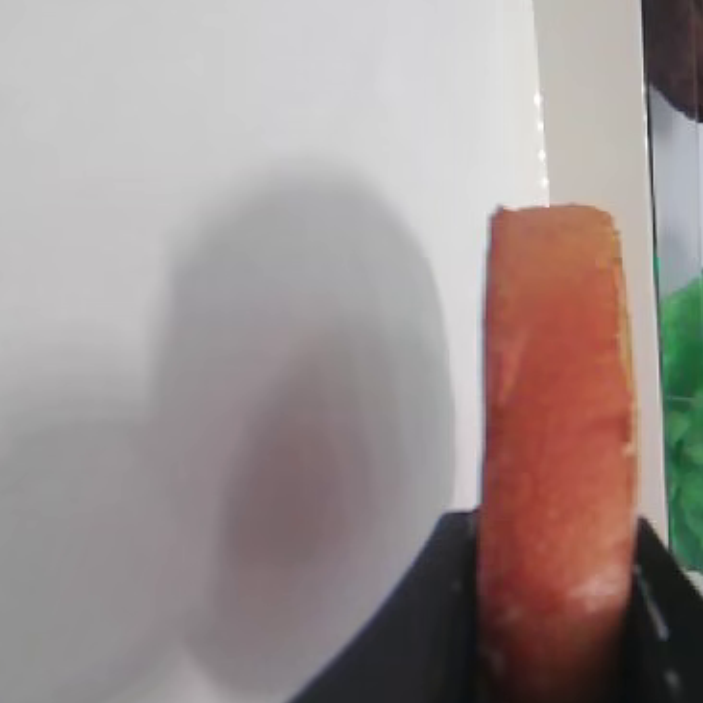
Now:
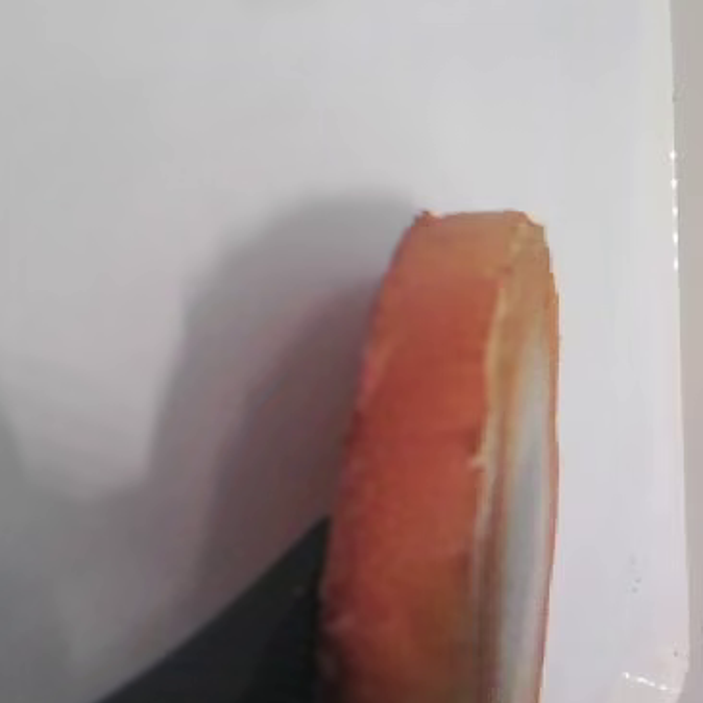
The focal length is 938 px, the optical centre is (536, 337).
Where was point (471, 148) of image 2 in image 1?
[301, 45]
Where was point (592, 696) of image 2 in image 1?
hidden
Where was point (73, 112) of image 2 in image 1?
out of view
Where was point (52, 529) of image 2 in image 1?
out of view
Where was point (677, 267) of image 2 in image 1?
[546, 179]
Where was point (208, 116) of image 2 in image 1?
out of view
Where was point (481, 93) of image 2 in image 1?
out of view
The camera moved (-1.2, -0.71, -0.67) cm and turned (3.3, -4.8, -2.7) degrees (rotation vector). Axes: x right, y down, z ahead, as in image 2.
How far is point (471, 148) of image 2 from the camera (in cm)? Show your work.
In image 1: (301, 45)
Lens distortion: small
With the camera's turn undone = (301, 45) rotated by (-3.3, 4.8, 2.7) degrees = (398, 99)
Parallax in x = 398 − 471 = -73 px
Pixels from centre = 398 − 536 = -138 px
Depth = (focal length × move right − pixels from centre × move ahead) / parallax = (938 × (-1.2) − (-138) × (-0.67)) / (-73) = (-1125.6 − 92.46) / (-73) = -1218.06 / (-73) = 16.7 cm
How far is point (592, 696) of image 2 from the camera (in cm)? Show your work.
In image 1: hidden, so can't triangulate
Estimated depth ≈ 22.2 cm
